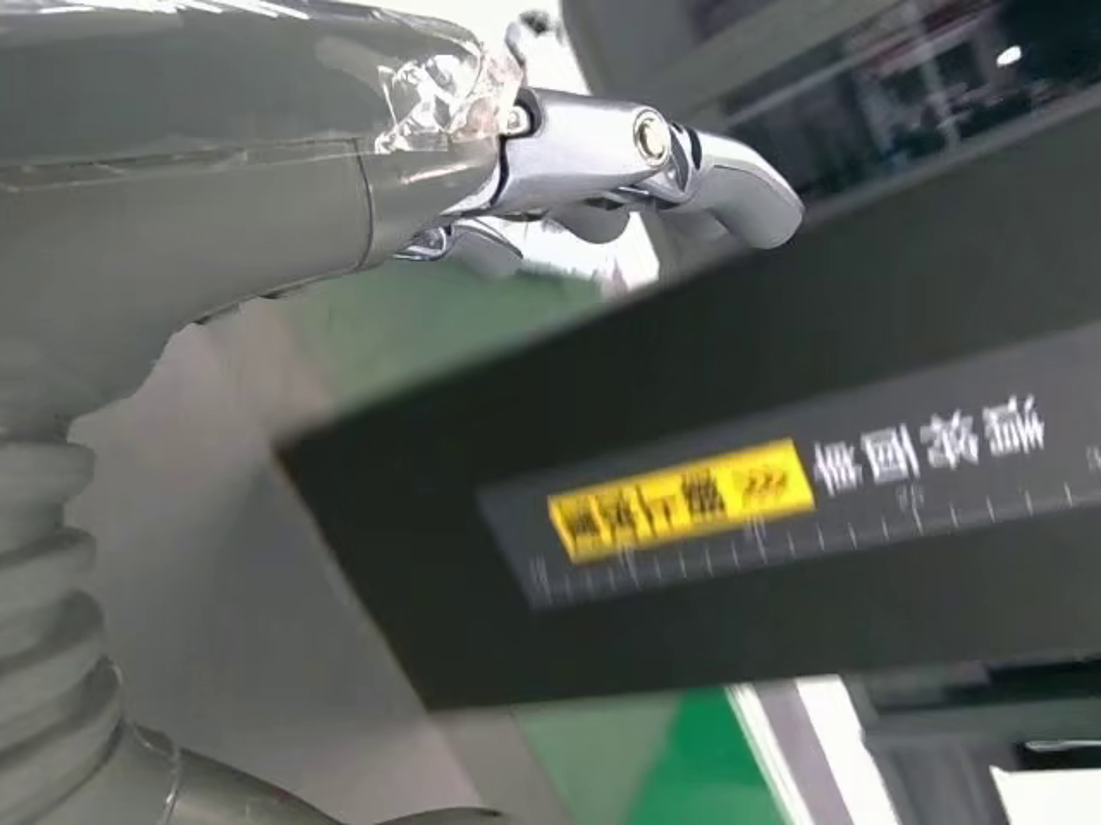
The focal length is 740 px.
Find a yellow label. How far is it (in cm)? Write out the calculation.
Pixel: (738, 488)
Opposite edges: (672, 468), (689, 537)
Apparent span = sqrt((689 - 672)^2 + (537 - 468)^2) = 71 px
True span ≈ 2.2 cm
Depth = focal length * true span / apparent span = 740 * 2.2 / 71 = 22.9 cm
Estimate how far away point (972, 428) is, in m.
0.180
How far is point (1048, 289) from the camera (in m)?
0.163
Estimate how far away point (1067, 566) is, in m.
0.183
